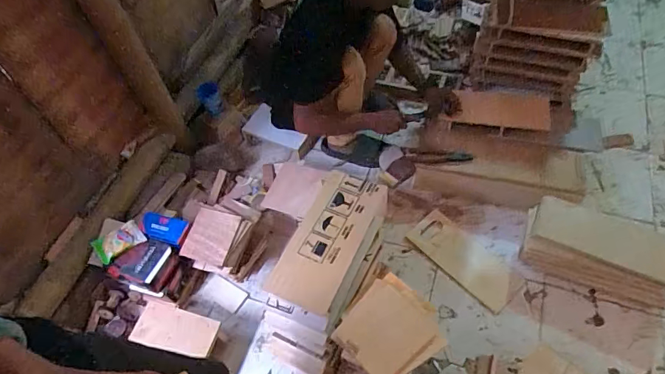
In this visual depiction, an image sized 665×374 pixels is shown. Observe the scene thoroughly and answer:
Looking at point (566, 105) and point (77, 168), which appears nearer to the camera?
point (77, 168)

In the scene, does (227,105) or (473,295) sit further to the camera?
(227,105)

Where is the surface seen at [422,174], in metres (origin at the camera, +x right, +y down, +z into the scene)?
(0.295, -0.041, 1.432)

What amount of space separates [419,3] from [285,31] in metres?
0.48

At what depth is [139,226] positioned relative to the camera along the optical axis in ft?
3.97

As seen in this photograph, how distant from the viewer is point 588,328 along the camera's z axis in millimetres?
1192

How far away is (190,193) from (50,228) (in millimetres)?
406

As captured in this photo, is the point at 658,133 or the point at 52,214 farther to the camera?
the point at 658,133

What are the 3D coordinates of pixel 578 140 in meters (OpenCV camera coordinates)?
(0.765, -0.145, 1.354)

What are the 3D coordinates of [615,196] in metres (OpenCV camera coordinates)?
(0.920, 0.031, 1.415)

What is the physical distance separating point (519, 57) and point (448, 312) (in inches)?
34.23

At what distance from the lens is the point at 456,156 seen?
138.6 centimetres

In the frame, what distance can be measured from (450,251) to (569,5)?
0.93m

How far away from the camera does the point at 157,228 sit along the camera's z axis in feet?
3.97

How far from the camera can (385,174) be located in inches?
59.28

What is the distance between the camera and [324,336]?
36.09 inches

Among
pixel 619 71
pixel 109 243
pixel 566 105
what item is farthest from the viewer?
pixel 619 71

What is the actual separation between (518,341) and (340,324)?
23.03 inches

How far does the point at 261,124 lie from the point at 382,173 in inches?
18.41

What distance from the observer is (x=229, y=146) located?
5.231 feet

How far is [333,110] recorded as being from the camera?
1306 millimetres

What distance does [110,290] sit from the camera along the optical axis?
123.9 centimetres

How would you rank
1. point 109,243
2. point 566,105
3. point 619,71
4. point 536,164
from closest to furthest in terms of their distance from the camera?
point 109,243, point 536,164, point 566,105, point 619,71
